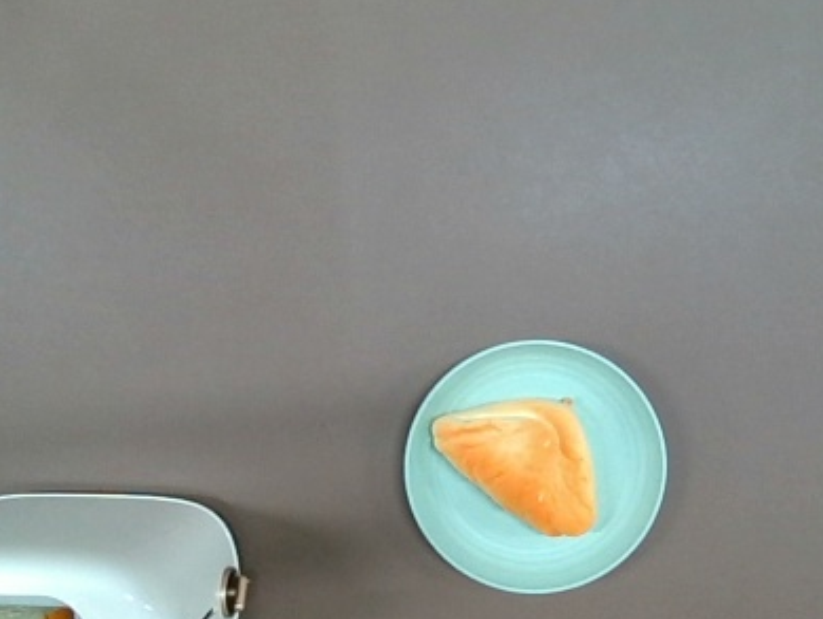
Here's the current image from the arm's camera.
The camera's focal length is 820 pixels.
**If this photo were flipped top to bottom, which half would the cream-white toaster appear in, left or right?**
Left

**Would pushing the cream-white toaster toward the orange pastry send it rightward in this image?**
Yes

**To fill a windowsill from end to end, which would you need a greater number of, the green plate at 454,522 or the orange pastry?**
The orange pastry

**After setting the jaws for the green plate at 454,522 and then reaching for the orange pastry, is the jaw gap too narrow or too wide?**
Too wide

